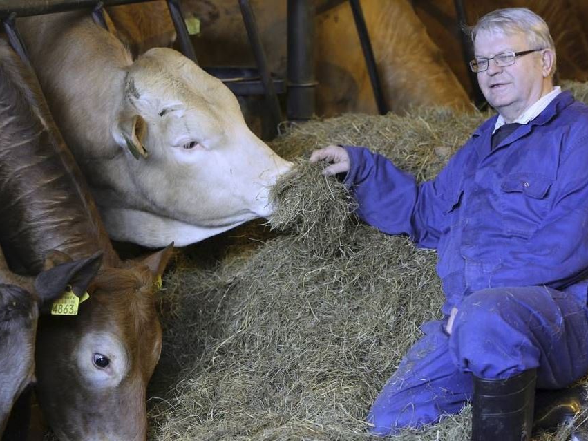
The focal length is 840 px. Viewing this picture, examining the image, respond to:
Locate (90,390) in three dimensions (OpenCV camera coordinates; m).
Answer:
(-0.80, 0.67, 3.32)

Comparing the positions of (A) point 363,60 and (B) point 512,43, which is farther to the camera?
(A) point 363,60

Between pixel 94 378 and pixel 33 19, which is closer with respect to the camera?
pixel 94 378

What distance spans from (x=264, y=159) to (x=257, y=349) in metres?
0.95

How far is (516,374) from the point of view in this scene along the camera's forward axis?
2.78 m

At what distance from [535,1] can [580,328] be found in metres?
6.36

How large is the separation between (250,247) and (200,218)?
1.01 ft

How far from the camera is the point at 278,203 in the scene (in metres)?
3.98

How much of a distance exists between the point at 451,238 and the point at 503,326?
31.4 inches

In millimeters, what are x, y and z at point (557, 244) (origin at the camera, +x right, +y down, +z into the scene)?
(943, 85, 2977)

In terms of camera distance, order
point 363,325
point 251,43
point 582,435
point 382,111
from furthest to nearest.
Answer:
point 382,111, point 251,43, point 363,325, point 582,435

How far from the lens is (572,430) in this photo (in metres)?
3.06

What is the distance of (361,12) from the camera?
6266mm

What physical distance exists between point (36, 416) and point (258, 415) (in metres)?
0.92

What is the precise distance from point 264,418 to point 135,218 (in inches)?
62.5

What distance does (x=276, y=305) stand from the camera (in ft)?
12.9

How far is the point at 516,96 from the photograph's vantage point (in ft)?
11.0

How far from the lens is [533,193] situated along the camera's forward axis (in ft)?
10.4

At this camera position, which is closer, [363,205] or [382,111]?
[363,205]

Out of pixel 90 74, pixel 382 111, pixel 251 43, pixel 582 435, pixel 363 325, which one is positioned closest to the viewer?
pixel 582 435

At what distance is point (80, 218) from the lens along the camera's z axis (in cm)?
363

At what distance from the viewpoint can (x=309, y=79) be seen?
19.4ft

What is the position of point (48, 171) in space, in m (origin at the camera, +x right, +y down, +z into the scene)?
(-1.07, -0.21, 3.68)
